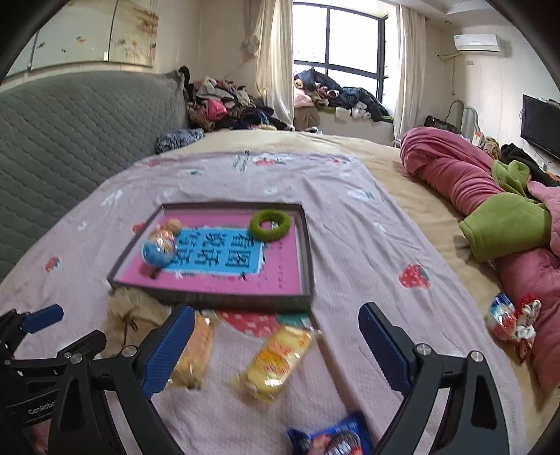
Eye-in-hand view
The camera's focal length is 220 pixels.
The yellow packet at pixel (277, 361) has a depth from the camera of 6.9 inches.
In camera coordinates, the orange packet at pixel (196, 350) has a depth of 7.3 inches.
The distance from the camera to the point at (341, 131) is 95.2 inches.
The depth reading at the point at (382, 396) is 6.2 inches.
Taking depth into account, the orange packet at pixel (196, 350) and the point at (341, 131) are 113.1 inches apart.
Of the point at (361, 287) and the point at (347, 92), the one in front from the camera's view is the point at (361, 287).
